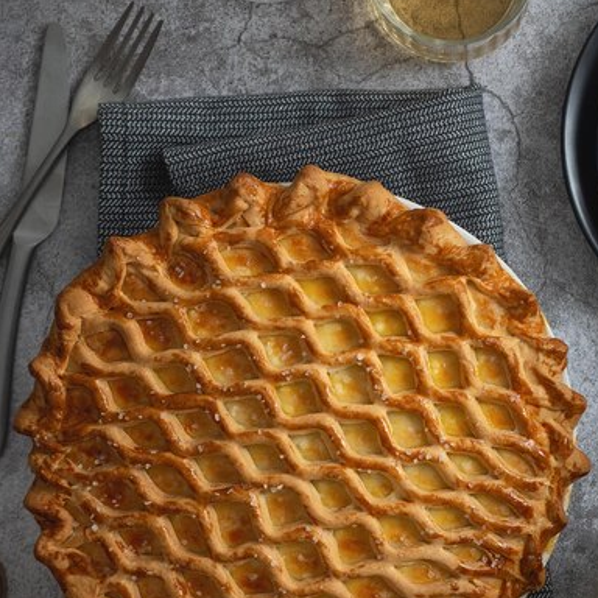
The camera sees point 306,70 at a depth of 34 inches.
The camera sees the golden pie crust at a depth of 29 inches.
The camera sees the gray textured napkin at a depth of 33 inches.
The camera sees the butter knife at a depth of 33 inches.
The camera sees point 66,153 at a depth of 33 inches.
The camera sees point 92,284 at a depth of 30 inches.
